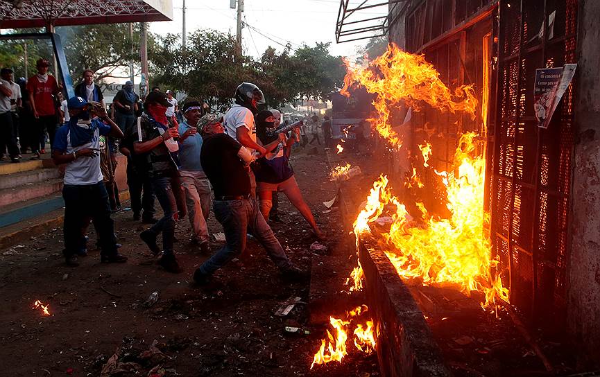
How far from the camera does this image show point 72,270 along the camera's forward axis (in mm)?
5836

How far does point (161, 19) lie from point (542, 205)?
1046 cm

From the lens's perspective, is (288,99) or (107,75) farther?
(107,75)

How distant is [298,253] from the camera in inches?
257

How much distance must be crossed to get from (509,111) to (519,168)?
623 mm

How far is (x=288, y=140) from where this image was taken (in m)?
7.42

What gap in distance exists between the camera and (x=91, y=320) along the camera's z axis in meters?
4.46

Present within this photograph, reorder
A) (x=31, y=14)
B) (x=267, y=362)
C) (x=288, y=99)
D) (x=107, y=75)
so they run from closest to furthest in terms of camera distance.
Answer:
(x=267, y=362) < (x=31, y=14) < (x=288, y=99) < (x=107, y=75)

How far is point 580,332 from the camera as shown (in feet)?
10.2

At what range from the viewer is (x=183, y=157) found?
6438mm

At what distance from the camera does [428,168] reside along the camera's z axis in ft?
25.7

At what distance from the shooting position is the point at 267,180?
21.8ft

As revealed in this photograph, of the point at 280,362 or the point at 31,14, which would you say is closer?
the point at 280,362

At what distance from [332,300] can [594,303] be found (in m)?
2.20

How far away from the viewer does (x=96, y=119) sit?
19.1ft

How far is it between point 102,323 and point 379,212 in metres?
4.16

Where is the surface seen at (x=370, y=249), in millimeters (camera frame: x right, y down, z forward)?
(712, 624, 4285)

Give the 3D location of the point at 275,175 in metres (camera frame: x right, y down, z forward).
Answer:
(-0.39, -0.20, 6.63)

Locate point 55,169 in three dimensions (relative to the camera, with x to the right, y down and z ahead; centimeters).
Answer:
(-577, -45, 994)

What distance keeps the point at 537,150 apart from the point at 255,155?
11.1ft

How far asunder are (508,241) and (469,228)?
41.4 inches

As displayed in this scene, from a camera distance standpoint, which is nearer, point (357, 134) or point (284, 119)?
point (357, 134)

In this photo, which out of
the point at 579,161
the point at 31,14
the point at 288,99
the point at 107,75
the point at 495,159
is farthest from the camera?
the point at 107,75
